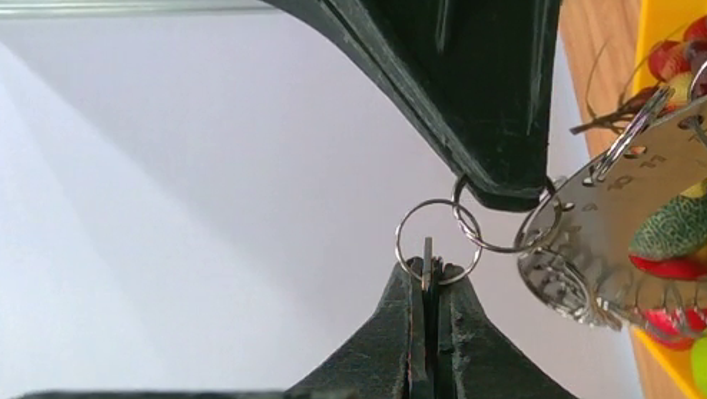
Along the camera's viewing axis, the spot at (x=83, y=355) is seventy-nine centimetres out.
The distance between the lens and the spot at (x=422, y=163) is eighty-eight centimetres.
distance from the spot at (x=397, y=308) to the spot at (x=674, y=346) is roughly forty-nine centimetres
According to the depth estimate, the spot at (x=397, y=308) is eleven centimetres from the camera.
